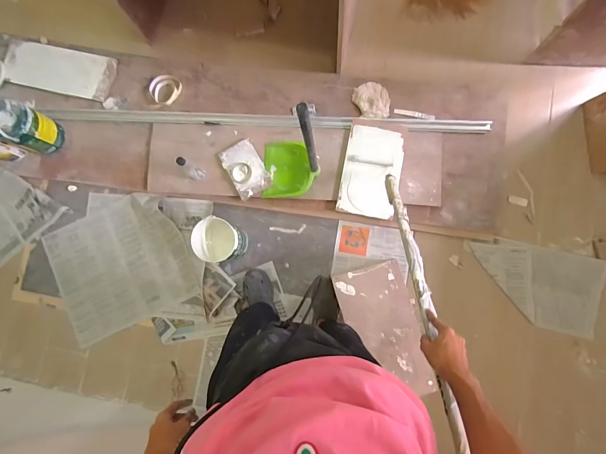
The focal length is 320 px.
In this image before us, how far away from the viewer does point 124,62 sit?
5.060 feet

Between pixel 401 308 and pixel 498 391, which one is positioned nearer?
pixel 401 308

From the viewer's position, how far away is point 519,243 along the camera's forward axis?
4.242 ft

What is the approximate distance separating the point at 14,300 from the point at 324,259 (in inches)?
58.17

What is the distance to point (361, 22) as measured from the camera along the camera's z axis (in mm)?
1470

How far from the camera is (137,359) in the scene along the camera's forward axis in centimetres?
145.7

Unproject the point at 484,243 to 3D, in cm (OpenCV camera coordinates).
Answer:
(75.2, 6.7, 131.2)

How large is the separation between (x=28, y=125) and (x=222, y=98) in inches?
32.16

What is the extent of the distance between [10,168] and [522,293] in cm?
235.3

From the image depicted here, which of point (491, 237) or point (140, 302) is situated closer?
point (491, 237)

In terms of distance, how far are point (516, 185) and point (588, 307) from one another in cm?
55.8

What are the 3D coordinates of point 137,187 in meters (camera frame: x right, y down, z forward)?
(-0.783, -0.187, 1.496)

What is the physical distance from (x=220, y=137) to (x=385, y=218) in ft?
2.62

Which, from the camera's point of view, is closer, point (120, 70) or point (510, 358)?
point (510, 358)

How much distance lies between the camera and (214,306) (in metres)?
1.34

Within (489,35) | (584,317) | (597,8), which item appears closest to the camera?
(597,8)

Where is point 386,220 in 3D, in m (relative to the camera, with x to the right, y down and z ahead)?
(0.341, -0.027, 1.286)

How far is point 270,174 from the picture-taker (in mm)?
1363

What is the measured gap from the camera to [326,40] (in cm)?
143.3

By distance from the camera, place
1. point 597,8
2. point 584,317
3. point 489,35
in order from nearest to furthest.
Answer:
point 597,8
point 584,317
point 489,35

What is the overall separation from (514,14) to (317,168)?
1.12 m

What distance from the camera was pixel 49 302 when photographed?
59.92 inches

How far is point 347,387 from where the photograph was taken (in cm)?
40.7
